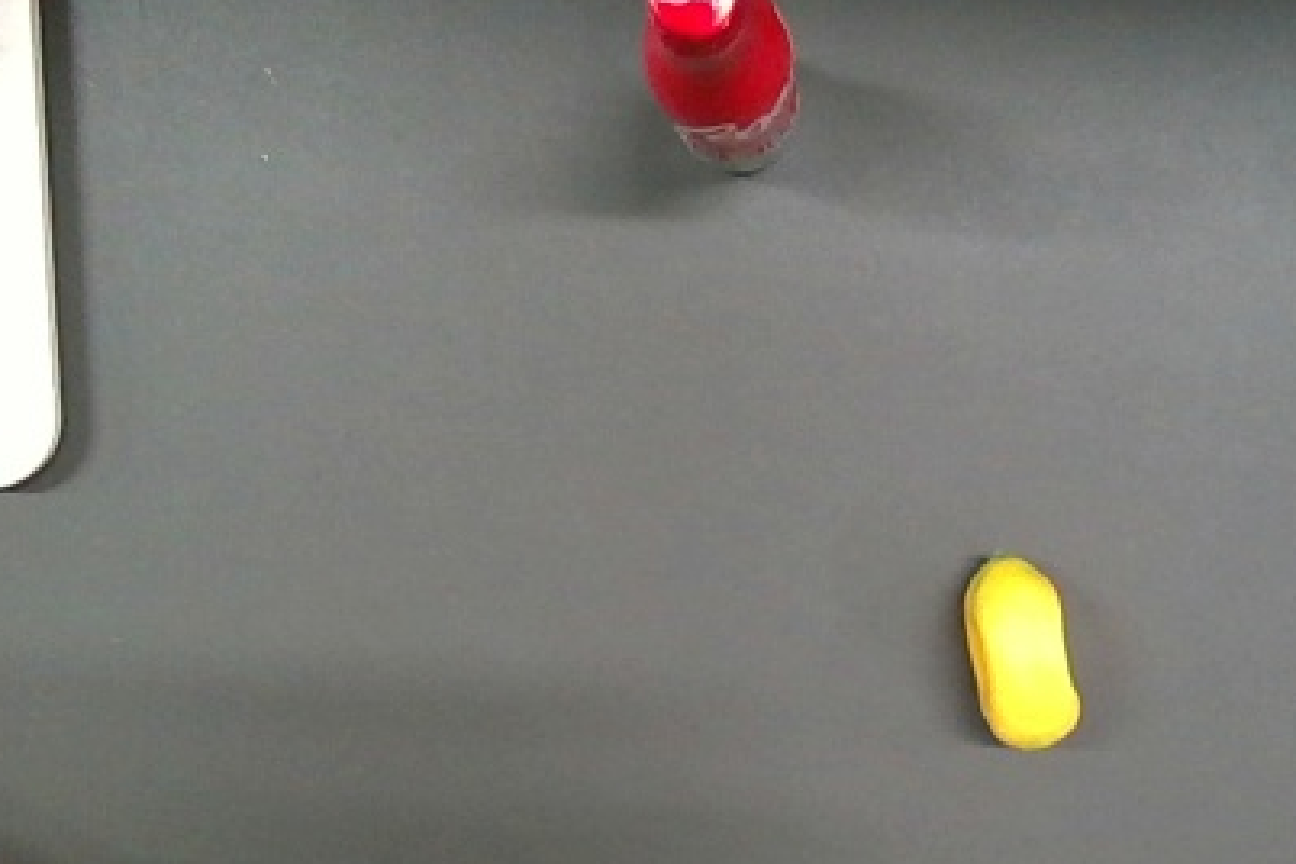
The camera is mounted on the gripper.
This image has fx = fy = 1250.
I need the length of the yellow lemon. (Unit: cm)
8.6

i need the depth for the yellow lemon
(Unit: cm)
53.0

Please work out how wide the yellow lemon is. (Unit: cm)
4.3

